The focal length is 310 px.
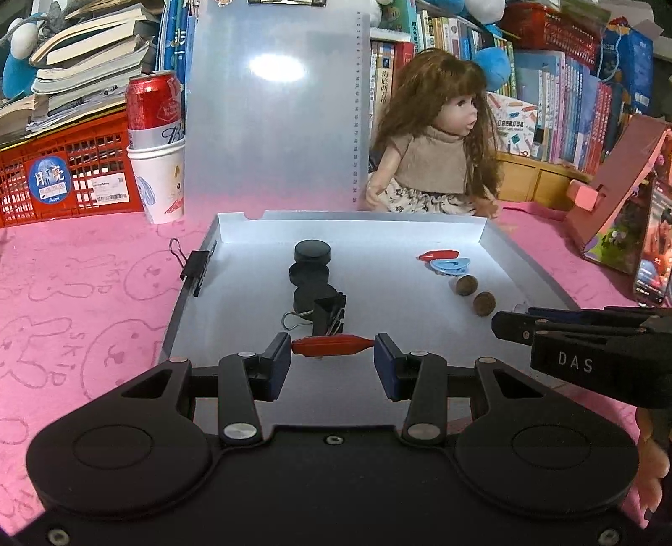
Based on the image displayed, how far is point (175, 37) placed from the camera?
278 mm

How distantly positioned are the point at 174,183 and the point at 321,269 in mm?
212

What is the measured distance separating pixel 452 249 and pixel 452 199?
103 mm

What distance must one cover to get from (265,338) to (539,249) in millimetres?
363

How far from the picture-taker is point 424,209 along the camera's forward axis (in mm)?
400

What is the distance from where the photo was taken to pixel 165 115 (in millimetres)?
272

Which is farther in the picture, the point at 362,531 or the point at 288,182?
the point at 288,182

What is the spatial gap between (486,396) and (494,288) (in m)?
0.230

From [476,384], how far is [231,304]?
0.614ft

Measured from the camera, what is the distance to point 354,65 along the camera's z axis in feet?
1.077

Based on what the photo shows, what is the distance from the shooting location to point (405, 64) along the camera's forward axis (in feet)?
1.040

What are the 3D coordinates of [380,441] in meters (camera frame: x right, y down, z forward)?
(0.010, 0.037, 0.057)

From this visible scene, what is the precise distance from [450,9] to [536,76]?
0.611 ft

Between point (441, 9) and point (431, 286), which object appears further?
point (441, 9)

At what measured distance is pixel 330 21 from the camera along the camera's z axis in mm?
306

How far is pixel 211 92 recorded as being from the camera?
31.3cm

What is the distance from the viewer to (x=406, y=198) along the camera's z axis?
0.395m

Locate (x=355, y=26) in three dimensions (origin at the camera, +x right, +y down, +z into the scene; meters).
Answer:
(0.027, -0.300, 0.312)

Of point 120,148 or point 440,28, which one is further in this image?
point 440,28

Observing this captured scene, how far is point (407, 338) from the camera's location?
0.213 metres

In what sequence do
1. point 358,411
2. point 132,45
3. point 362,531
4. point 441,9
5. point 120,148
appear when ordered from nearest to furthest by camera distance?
1. point 362,531
2. point 358,411
3. point 132,45
4. point 120,148
5. point 441,9

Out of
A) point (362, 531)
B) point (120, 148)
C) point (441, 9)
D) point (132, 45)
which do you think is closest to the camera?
point (362, 531)

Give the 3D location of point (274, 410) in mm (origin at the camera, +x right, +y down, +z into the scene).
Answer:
(-33, 82, 160)
